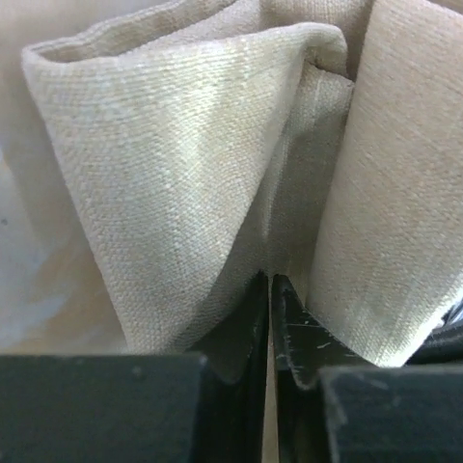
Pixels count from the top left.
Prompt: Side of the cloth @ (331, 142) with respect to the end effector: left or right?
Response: right

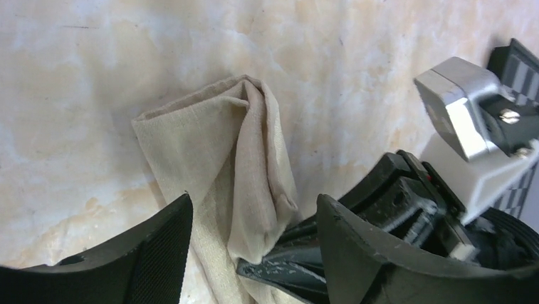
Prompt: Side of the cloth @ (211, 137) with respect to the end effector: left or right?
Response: left

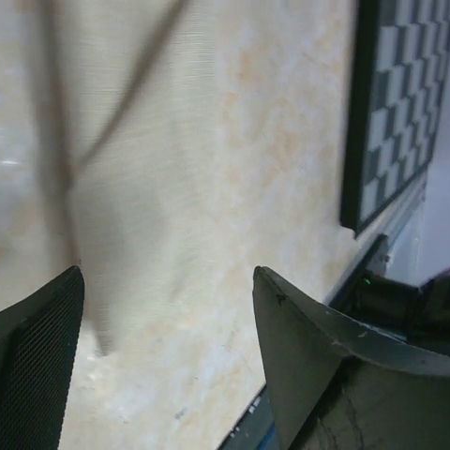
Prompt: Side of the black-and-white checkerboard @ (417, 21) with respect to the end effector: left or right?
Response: right

